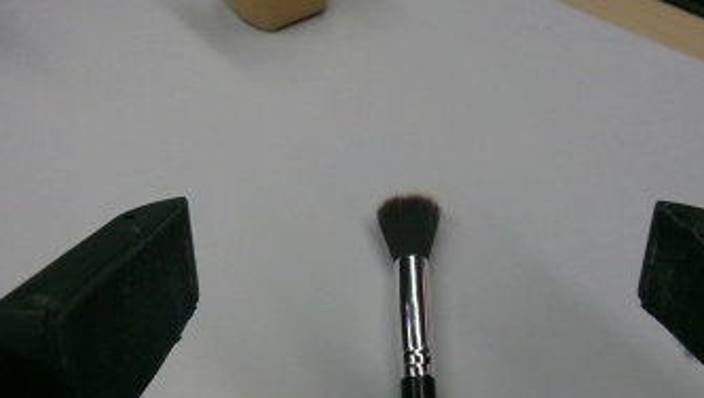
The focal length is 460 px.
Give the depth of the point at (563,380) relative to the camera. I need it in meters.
0.160 meters
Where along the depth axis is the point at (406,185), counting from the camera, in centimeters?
21.9 centimeters
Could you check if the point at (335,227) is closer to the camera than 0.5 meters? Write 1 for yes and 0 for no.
1
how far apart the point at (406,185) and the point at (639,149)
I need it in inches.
4.9 inches
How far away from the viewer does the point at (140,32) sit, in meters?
0.311 meters
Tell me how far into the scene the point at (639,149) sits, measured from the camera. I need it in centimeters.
22.7 centimeters
